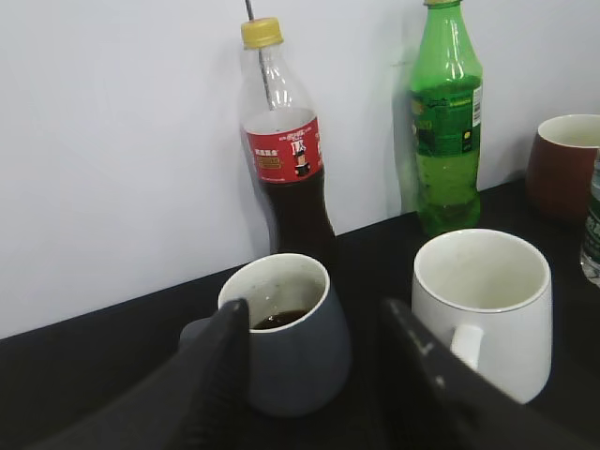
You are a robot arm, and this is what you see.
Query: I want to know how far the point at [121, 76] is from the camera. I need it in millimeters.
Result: 373 millimeters.
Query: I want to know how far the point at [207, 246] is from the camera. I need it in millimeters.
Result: 462 millimeters.
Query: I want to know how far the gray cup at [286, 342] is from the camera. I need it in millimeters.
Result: 278 millimeters.
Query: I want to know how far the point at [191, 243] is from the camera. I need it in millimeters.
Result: 456 millimeters.
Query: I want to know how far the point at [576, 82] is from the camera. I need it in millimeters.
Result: 493 millimeters.
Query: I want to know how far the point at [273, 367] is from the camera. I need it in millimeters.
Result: 285 millimeters.
